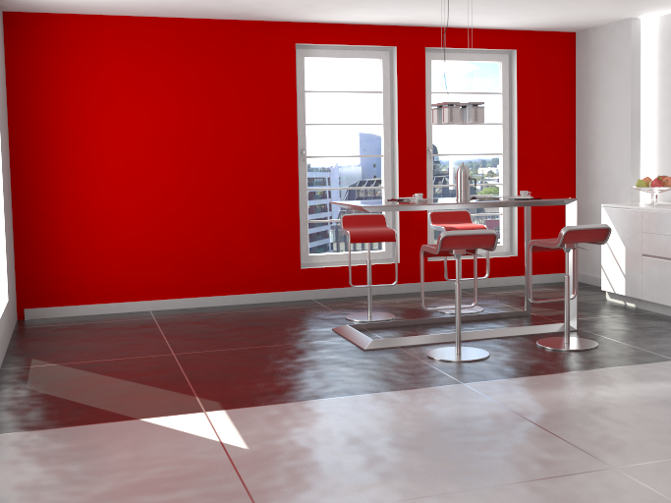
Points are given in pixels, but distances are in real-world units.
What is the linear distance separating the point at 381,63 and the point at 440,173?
1246 mm

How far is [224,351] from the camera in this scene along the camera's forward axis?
615cm

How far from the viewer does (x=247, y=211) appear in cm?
807

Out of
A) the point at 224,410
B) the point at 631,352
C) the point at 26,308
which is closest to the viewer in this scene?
the point at 224,410

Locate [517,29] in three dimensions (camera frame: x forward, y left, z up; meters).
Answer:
(8.68, -1.84, 2.24)

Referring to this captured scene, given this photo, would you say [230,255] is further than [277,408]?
Yes

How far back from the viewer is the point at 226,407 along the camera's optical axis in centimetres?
475

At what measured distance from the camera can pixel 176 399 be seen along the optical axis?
4.94m

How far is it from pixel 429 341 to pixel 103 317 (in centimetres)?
301

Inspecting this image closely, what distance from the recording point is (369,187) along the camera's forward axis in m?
8.52

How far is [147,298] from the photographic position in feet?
25.9

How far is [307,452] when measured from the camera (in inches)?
157

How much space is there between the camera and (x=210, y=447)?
4.09 meters

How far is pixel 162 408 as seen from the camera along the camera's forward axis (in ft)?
15.6

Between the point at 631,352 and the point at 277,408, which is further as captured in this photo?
the point at 631,352

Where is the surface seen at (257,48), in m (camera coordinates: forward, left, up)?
(7.95, 0.71, 1.86)

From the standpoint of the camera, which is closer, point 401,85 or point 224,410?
point 224,410

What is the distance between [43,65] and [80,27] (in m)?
0.45

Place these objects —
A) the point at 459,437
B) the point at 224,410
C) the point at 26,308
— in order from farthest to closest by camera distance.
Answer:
the point at 26,308, the point at 224,410, the point at 459,437

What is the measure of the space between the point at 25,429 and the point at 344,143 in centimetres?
469

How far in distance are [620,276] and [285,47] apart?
12.0 feet

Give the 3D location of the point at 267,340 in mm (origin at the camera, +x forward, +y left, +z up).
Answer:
(6475, 497, -654)

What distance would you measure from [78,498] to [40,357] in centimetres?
279
